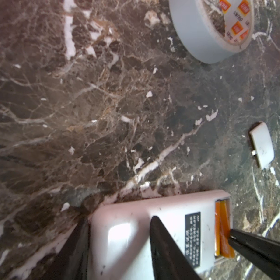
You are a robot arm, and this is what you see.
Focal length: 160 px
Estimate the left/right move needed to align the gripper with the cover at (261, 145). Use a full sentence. The side-to-side move that centers the gripper on the cover at (261, 145) is 7.1in right.
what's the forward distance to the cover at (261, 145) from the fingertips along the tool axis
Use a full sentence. Moving straight along its axis, the tool tip reaches the level of the cover at (261, 145) after 4.1in.
